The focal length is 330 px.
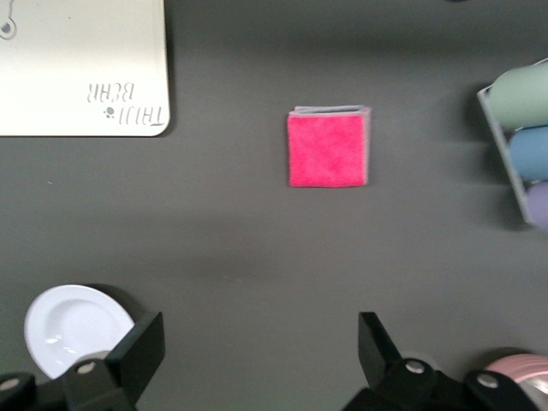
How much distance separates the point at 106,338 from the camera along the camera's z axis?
2.056 feet

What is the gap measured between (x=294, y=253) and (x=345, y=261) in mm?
86

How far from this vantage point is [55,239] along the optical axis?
1.993 feet

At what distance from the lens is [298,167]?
0.522m

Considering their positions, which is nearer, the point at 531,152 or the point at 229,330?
the point at 531,152

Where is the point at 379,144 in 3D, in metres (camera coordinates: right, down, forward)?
(0.160, -0.097, 0.516)

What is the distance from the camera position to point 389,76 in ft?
1.626

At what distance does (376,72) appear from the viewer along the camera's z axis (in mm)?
496

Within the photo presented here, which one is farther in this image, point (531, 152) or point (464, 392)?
point (531, 152)

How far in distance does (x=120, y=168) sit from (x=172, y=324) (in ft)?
0.987

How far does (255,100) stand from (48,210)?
0.426 metres

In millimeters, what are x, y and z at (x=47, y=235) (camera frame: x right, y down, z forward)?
(-424, 52, 607)

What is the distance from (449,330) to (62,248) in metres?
0.710

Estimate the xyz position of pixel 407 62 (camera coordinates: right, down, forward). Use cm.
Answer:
(19.4, -21.5, 48.9)

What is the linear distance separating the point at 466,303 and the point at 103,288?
2.125ft

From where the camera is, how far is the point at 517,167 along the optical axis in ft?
1.457

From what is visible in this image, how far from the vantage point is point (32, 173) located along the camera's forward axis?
23.05 inches

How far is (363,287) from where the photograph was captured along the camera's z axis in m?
0.565

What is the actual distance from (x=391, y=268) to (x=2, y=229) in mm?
710

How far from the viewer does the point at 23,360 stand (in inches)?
26.43

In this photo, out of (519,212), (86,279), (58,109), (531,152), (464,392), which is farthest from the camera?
(86,279)

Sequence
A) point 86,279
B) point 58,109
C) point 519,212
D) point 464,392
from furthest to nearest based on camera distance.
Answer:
point 86,279
point 58,109
point 519,212
point 464,392
